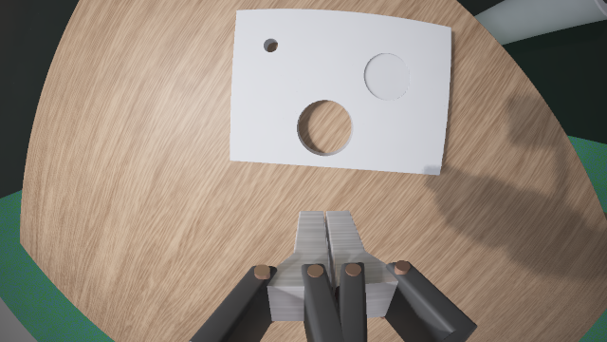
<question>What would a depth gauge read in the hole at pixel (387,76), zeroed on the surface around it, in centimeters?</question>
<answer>approximately 0.3 centimeters</answer>
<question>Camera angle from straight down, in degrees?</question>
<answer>approximately 14 deg</answer>
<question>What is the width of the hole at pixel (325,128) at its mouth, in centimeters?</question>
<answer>approximately 5.0 centimeters</answer>
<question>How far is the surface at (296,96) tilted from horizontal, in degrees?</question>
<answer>approximately 0 deg</answer>
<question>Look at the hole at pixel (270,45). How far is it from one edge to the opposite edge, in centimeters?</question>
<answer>approximately 1.3 centimeters</answer>
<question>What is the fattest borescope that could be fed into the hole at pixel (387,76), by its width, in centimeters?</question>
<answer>approximately 4.3 centimeters</answer>
